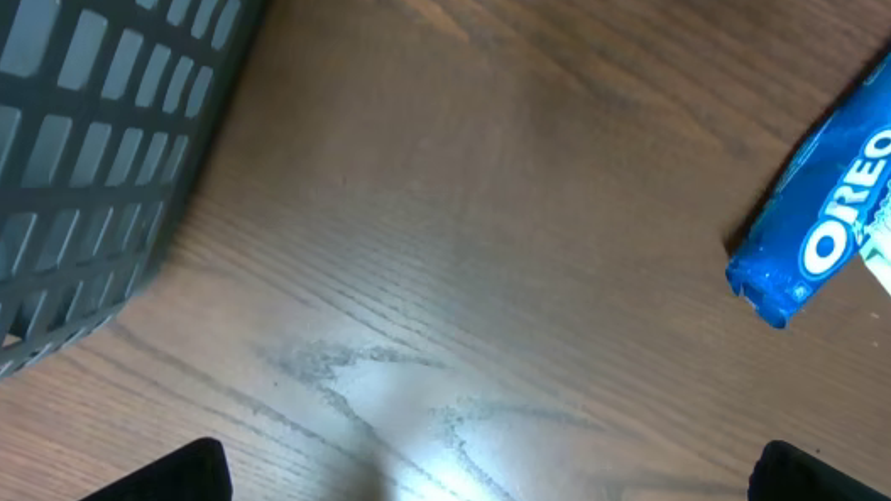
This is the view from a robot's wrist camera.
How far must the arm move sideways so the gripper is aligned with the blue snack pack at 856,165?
Right 20.0 centimetres
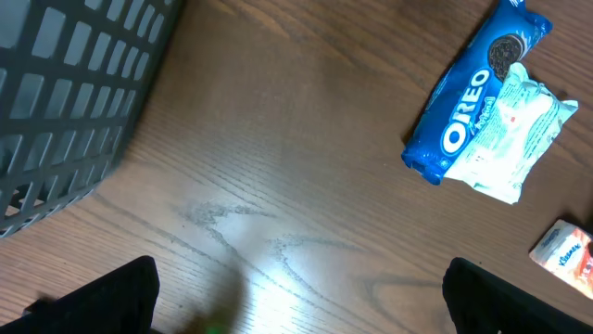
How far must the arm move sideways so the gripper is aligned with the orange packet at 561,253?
Right 28.5 centimetres
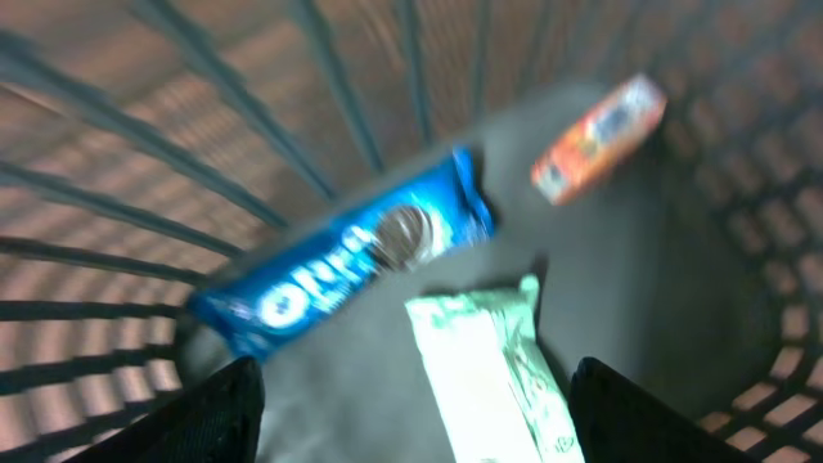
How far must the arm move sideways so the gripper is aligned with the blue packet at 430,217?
Right 1.0 centimetres
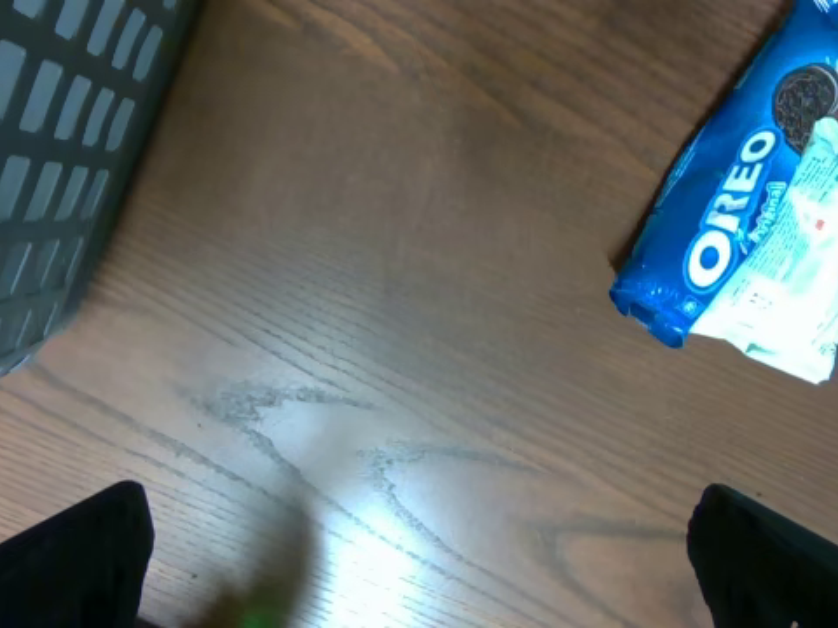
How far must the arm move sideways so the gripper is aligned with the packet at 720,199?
Right 15.7 centimetres
